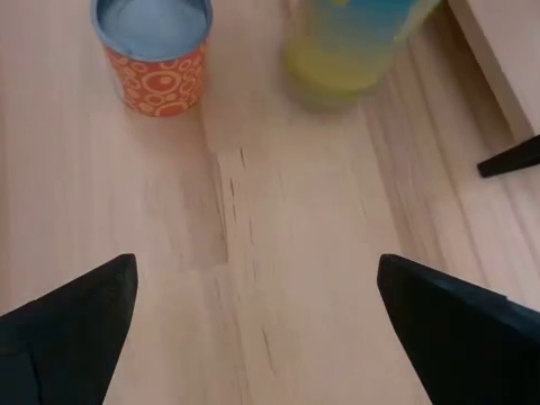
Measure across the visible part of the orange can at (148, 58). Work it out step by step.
True size ≈ 5.3 cm
Edges: (108, 58), (205, 58)
Size in pixels = 205 − 108 = 97 px
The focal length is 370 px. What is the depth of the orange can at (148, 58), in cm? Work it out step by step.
Depth = focal length × true size ÷ size in pixels = 370 × 5.3 ÷ 97 = 20.2 cm
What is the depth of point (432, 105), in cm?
26.5
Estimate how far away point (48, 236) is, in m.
0.213
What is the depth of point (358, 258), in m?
0.228
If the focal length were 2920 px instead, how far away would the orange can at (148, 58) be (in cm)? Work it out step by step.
Depth = focal length × true size ÷ size in pixels = 2920 × 5.3 ÷ 97 = 159.5 cm
